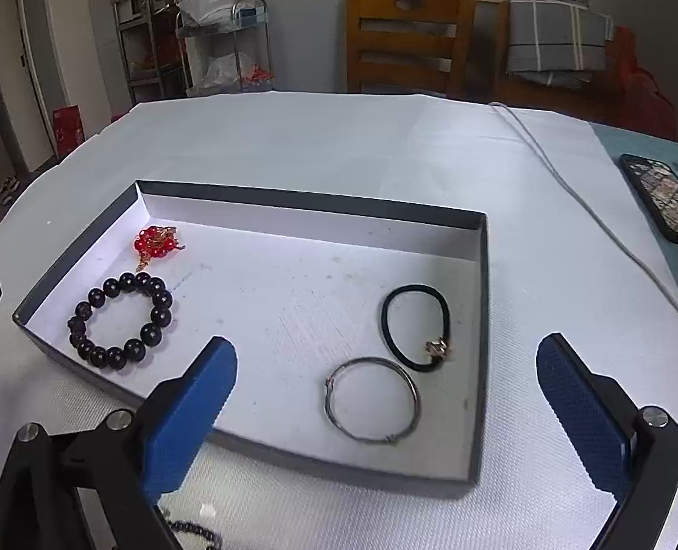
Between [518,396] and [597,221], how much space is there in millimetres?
194

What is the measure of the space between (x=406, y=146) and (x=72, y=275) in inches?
13.62

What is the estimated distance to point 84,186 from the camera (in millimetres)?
393

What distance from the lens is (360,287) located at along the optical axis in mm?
242

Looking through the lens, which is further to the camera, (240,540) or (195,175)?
(195,175)

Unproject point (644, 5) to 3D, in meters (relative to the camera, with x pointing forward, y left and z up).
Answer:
(0.588, -0.873, 0.774)

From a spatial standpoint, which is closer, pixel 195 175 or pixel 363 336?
pixel 363 336

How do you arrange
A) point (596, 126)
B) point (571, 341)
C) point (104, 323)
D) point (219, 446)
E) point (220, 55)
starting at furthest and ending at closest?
point (220, 55) → point (596, 126) → point (104, 323) → point (571, 341) → point (219, 446)

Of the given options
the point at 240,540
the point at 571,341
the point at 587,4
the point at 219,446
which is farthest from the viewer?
the point at 587,4

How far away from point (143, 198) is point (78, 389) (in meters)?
0.181

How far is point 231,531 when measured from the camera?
142mm

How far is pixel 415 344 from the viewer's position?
20.8 cm

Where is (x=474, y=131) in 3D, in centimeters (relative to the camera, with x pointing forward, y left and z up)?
(40.1, -15.9, 17.1)

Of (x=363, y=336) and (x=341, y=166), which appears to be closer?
(x=363, y=336)

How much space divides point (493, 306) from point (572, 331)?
55 millimetres

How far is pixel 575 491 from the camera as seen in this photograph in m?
0.134

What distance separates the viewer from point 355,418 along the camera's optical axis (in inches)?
7.07

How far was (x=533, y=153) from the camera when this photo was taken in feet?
1.172

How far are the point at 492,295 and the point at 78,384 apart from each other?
283 millimetres

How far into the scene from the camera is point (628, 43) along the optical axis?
0.635m

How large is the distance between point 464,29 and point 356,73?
0.389m

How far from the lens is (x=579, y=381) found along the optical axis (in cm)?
7.6

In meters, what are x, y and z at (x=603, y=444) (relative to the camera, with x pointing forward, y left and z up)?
(0.061, -0.056, -0.039)
